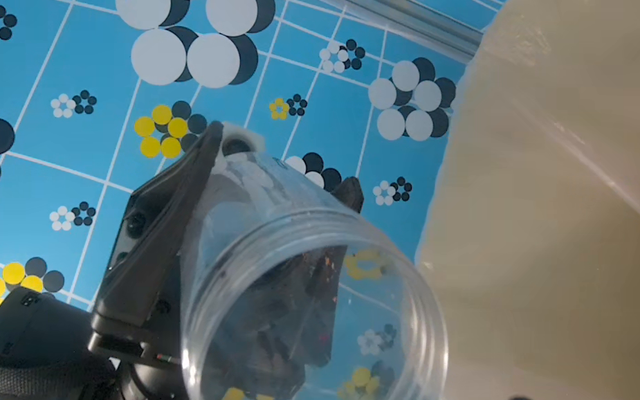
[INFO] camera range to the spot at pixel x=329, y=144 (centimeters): 71.6
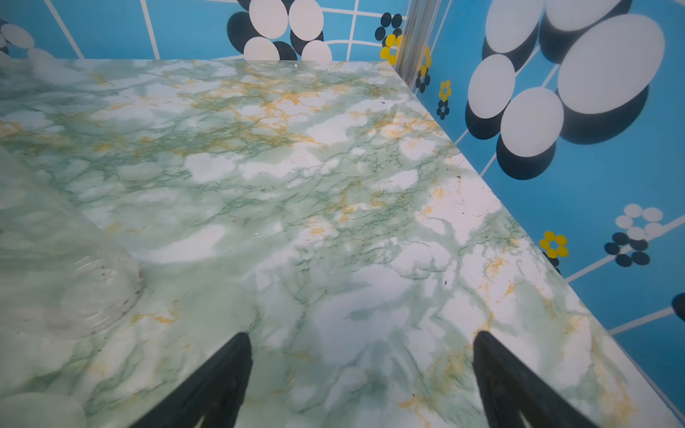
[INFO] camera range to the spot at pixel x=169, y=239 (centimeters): 19.5
